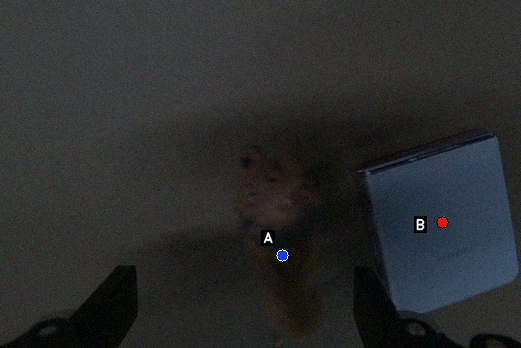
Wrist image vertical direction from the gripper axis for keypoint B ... up
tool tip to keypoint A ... 2.7 cm
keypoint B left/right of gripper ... right
